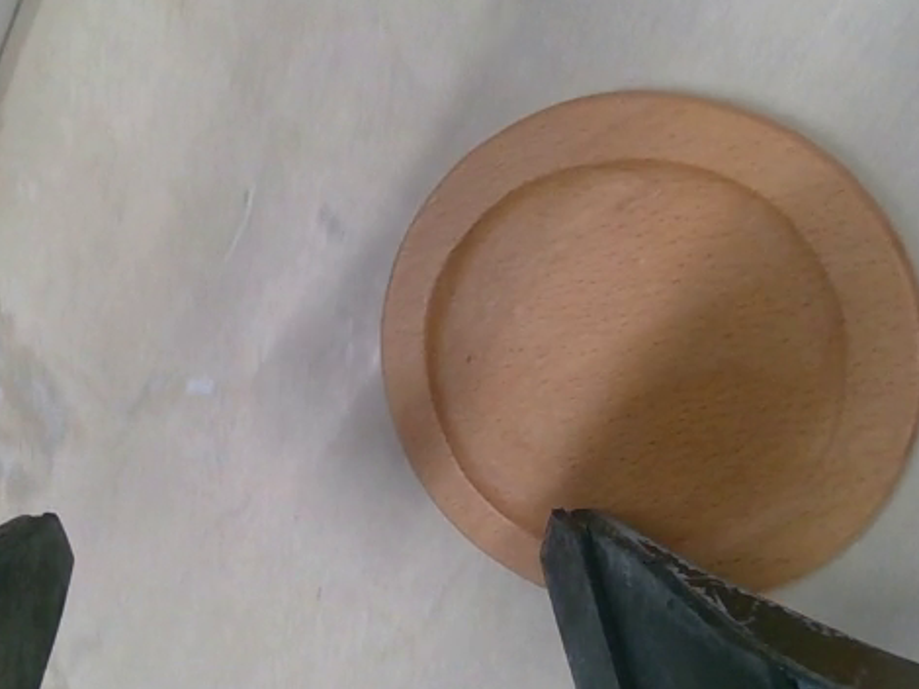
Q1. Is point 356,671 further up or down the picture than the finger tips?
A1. down

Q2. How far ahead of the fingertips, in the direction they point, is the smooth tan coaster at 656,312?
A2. 22mm

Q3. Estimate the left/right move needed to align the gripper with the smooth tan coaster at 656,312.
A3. right by 58mm

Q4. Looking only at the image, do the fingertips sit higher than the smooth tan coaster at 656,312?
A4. no

